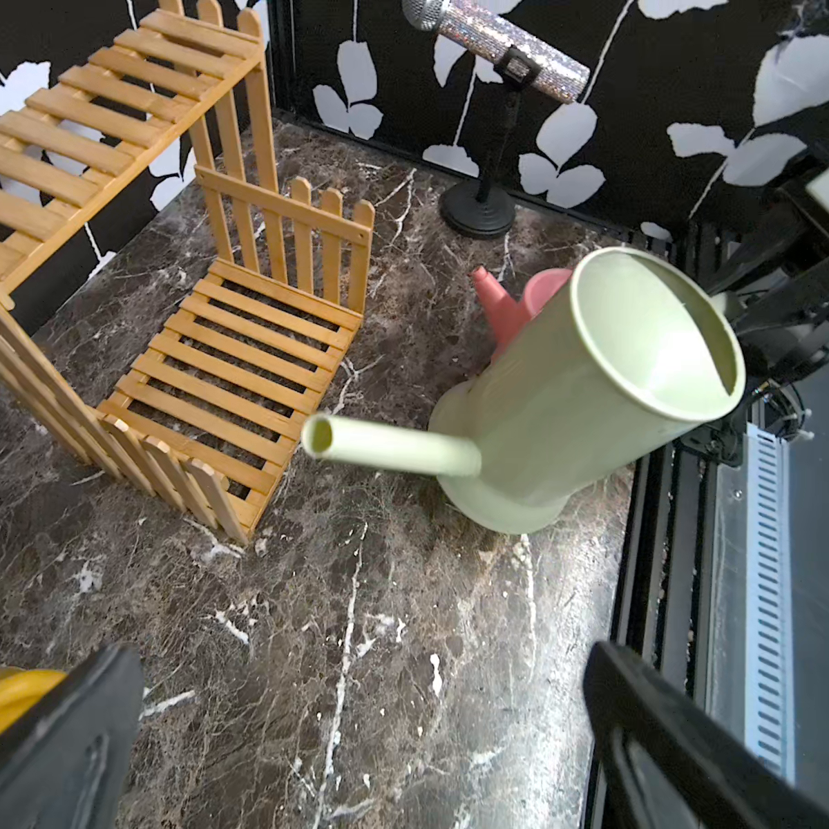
To be level with the pale green watering can at (622,367), the gripper must still advance 16.3 cm.
The left-right offset of the pale green watering can at (622,367) with respect to the end effector is 13.8 cm right.
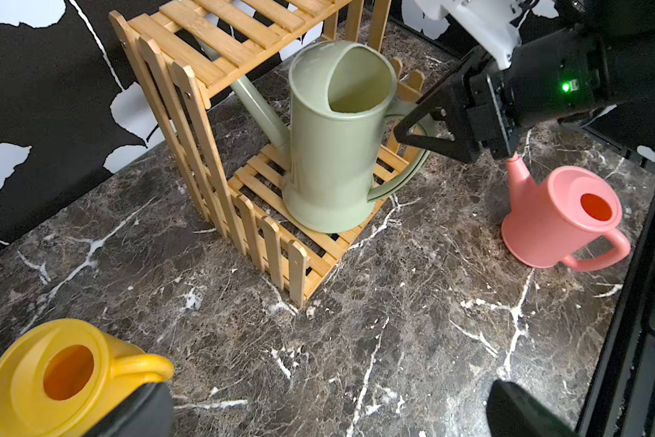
To be level with the pale green watering can at (343,79), the gripper must still advance 33.6 cm.
The left-right offset of the yellow watering can at (68,370) with respect to the end effector is 23.8 cm left.
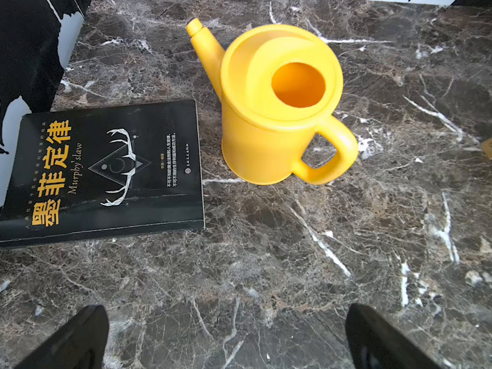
To be level with the black book at (106,176), the gripper must still advance 18.0 cm.
The left-right offset of the yellow watering can at (277,76) with respect to the end effector is 4.1 cm right.
